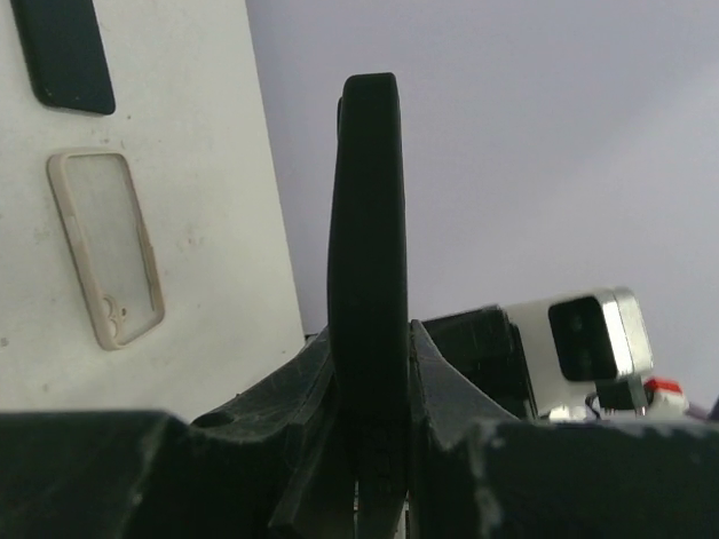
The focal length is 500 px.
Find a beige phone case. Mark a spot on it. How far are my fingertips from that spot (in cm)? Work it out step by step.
Where the fingertips would meet: pixel (379, 326), depth: about 14.9 cm
Beige phone case: pixel (91, 179), depth: about 37.6 cm
Forward = object depth - fingertip depth = 37.6 - 14.9 = 22.7 cm
Right of the fingertips: about -22.9 cm
Down from the fingertips: about -8.7 cm
Distance = sqrt(forward^2 + right^2 + down^2) = sqrt(22.7^2 + (-22.9)^2 + (-8.7)^2) = 33.4 cm
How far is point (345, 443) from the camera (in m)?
0.089
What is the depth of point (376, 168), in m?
0.086
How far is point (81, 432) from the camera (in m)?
0.034
